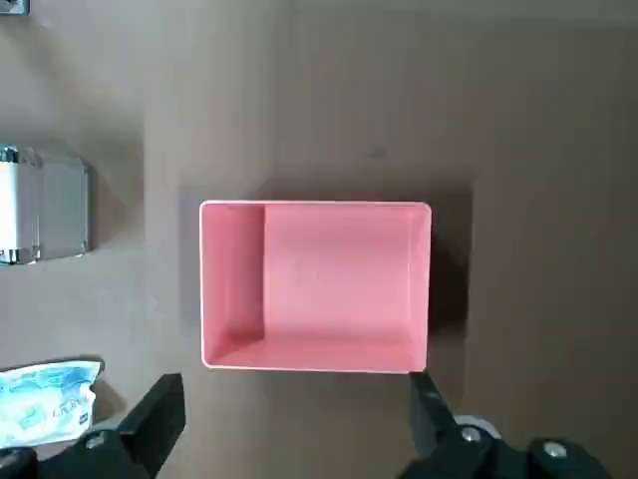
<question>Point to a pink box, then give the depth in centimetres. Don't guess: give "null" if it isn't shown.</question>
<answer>(x=316, y=289), 56.3 cm</answer>
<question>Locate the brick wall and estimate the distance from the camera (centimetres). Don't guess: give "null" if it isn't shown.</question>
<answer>null</answer>
